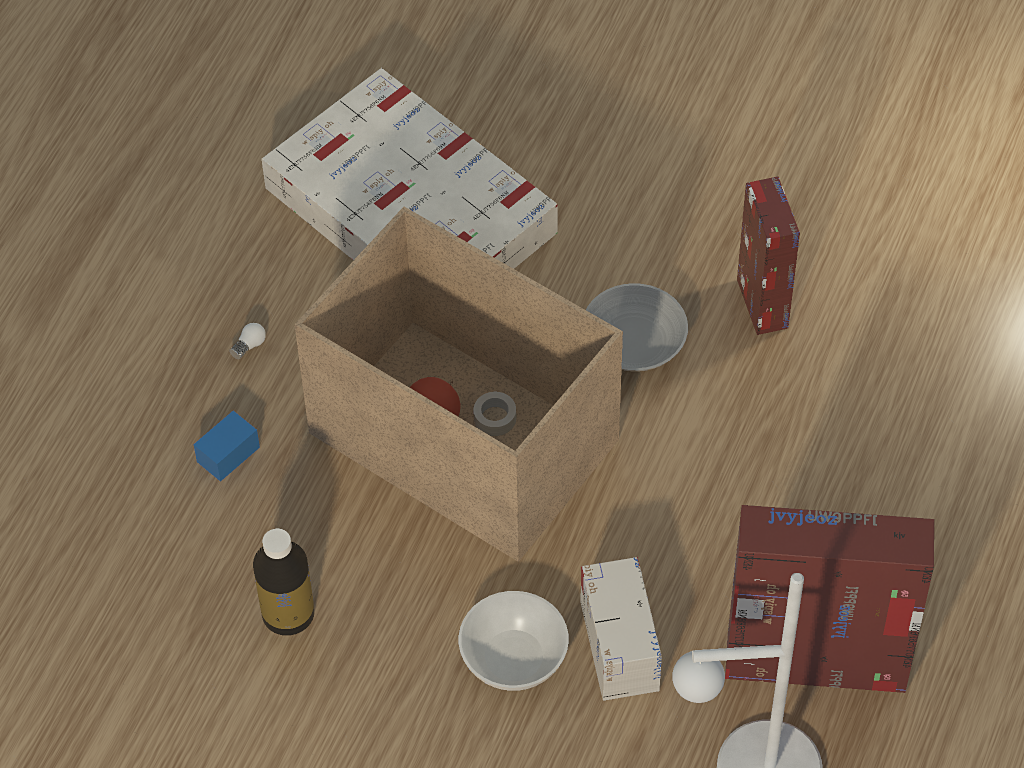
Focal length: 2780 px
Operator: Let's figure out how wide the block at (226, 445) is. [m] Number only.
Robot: 0.05
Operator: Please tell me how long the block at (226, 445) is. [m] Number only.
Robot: 0.07
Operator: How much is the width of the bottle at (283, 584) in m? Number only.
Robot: 0.06
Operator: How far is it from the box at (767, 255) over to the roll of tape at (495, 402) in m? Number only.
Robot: 0.36
